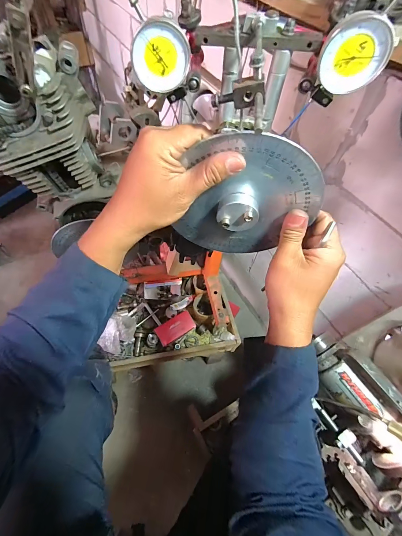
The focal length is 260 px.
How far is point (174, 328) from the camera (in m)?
0.815
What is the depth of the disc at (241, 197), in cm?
27.2
